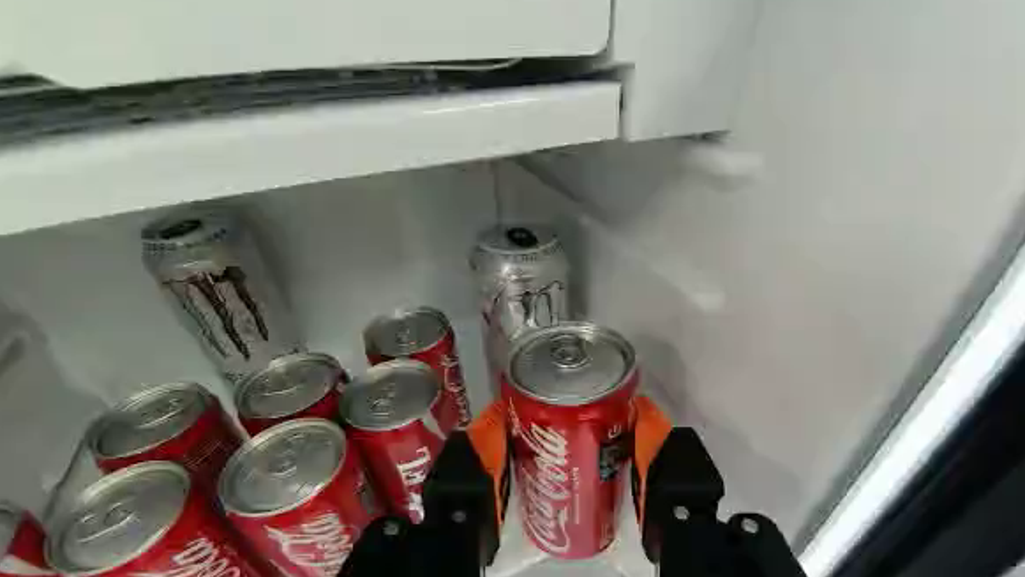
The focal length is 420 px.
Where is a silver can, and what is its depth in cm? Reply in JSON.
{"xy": [519, 279], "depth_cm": 25.8}
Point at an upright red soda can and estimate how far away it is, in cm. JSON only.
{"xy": [565, 491], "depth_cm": 15.7}
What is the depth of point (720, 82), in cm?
14.2
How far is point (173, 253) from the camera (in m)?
0.265
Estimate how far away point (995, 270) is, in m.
0.103
